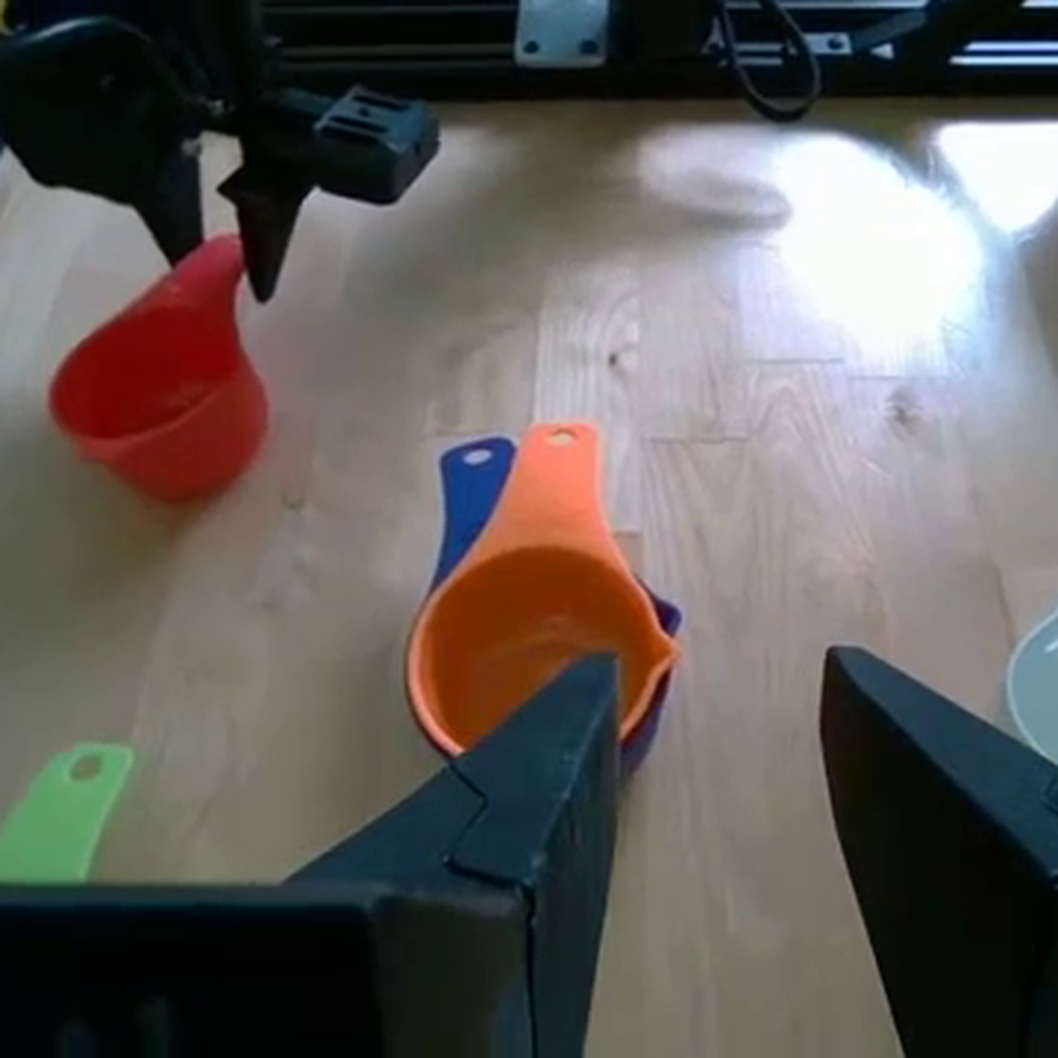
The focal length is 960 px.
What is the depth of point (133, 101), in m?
0.305
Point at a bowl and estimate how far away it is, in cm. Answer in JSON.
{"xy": [163, 398], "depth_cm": 39.4}
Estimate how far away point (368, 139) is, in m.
0.347
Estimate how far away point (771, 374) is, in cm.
42.8
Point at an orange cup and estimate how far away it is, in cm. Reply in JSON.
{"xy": [536, 648], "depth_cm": 31.6}
